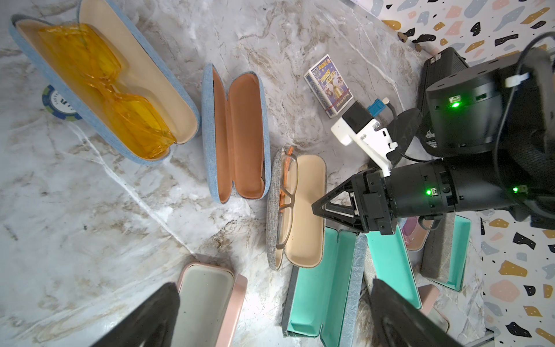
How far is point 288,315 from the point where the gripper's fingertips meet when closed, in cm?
23.4

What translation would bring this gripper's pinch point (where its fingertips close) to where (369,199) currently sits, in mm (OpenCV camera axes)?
(103, -31, 114)

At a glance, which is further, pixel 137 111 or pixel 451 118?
pixel 137 111

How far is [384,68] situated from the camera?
441mm

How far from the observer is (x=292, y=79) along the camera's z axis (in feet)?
1.093

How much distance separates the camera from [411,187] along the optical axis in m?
0.203

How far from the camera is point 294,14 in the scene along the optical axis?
1.130ft

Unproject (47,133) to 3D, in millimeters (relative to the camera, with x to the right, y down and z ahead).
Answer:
(-235, -46, 202)

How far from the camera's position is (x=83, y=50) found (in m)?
0.201

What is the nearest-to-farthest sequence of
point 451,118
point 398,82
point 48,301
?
point 451,118
point 48,301
point 398,82

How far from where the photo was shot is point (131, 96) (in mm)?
215

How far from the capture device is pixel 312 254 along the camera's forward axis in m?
0.281

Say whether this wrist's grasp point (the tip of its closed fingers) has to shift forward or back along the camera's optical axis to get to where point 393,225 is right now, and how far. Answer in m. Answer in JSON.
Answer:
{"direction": "forward", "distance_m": 0.113}

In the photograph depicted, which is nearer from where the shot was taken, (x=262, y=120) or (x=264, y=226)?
(x=262, y=120)

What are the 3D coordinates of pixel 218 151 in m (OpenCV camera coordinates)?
(-0.072, -0.035, 0.255)

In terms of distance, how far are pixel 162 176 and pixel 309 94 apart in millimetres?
266

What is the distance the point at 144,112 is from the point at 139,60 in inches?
2.00

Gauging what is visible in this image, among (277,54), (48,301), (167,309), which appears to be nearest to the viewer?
(167,309)

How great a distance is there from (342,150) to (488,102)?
223 millimetres

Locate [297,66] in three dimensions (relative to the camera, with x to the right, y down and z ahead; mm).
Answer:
(42, -185, 339)

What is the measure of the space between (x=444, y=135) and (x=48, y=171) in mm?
389

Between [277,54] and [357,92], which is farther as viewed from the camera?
[357,92]

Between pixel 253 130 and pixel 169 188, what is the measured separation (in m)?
0.126

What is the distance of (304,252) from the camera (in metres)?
0.284

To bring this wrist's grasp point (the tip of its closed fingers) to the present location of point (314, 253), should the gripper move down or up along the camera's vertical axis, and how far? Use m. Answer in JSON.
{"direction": "down", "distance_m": 0.048}

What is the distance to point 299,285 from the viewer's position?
1.013ft

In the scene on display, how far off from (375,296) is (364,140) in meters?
0.183
